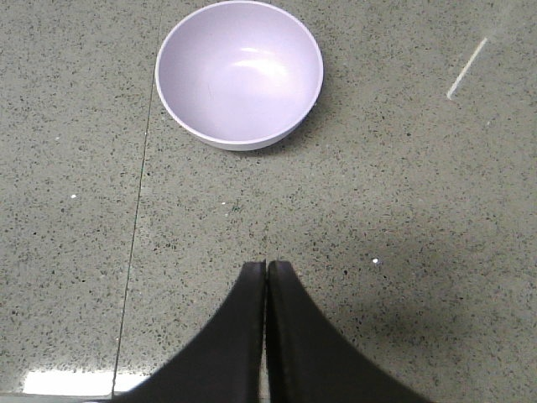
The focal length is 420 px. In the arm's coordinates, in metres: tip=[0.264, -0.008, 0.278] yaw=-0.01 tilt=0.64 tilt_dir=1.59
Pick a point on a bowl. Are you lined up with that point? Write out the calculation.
Bowl: at (239, 75)
Where the gripper would land, going straight down: (268, 300)
Gap right in the image ≈ -0.030 m
Gap up in the image ≈ 0.199 m
Image right, in the arm's axes = (cos(yaw), sin(yaw)) = (cos(-0.01), sin(-0.01)) = (1.000, -0.010)
Image up, in the arm's axes = (-sin(yaw), cos(yaw)) = (0.010, 1.000)
Move = gap right × image right + gap up × image up = -0.030 × (1.000, -0.010) + 0.199 × (0.010, 1.000) = (-0.028, 0.199) m
New position = tip + move = (0.264, -0.008) + (-0.028, 0.199) = (0.236, 0.191) m
Length of the move = √((-0.028)² + 0.199²) = 0.201 m
Lined up (within 0.02 m)? 0.201 ≥ 0.02, so no
